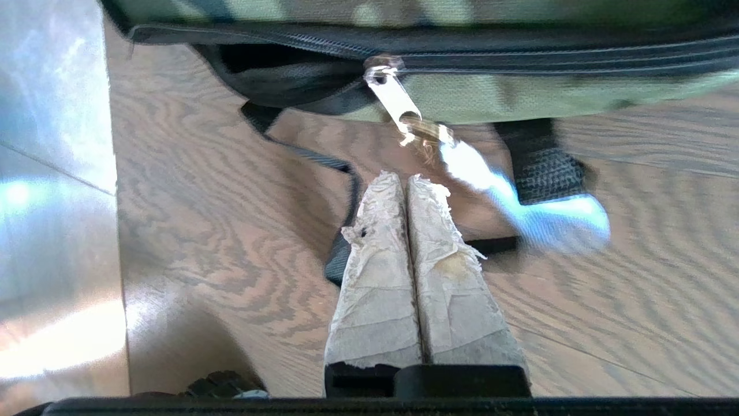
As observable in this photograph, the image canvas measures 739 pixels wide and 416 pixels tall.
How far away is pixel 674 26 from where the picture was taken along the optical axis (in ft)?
0.276

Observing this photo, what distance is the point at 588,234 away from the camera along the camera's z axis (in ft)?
0.779

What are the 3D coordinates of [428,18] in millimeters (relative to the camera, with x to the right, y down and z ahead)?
(18, -60, 114)

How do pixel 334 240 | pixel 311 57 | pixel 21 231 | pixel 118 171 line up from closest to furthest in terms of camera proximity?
pixel 311 57 → pixel 334 240 → pixel 118 171 → pixel 21 231

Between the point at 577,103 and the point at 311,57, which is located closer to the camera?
the point at 577,103

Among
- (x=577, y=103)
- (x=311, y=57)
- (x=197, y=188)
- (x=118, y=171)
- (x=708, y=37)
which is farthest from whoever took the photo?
(x=118, y=171)

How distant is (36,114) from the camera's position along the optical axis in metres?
0.718

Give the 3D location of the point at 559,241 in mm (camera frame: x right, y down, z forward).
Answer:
(125, 20, 248)

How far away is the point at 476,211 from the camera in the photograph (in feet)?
0.902

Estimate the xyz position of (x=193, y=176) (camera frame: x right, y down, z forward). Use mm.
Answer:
(-224, -45, 467)

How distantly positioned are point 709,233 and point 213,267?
479mm

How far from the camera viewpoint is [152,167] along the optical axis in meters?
0.516

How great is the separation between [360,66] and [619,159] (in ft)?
0.578

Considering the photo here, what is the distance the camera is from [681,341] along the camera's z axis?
0.718ft

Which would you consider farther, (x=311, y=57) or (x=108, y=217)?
(x=108, y=217)

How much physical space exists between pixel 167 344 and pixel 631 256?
2.061 feet

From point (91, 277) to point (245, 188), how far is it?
1.643 ft

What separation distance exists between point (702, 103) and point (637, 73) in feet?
0.501

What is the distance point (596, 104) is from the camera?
0.364 feet

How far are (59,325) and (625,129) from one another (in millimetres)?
1127

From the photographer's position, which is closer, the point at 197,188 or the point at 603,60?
the point at 603,60

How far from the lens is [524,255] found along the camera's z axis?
0.261 metres

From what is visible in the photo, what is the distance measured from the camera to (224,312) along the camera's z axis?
48.1 centimetres
